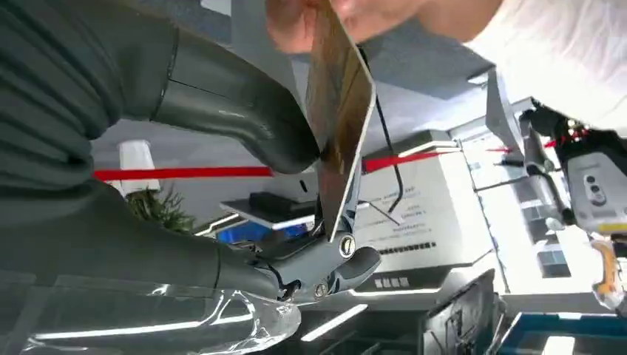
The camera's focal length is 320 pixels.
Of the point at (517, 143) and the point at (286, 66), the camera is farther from the point at (517, 143).
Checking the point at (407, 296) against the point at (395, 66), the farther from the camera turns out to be the point at (407, 296).
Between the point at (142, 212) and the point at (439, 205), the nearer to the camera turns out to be the point at (142, 212).
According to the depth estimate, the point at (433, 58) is nine feet from the camera.
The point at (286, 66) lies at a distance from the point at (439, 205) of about fifteen feet.
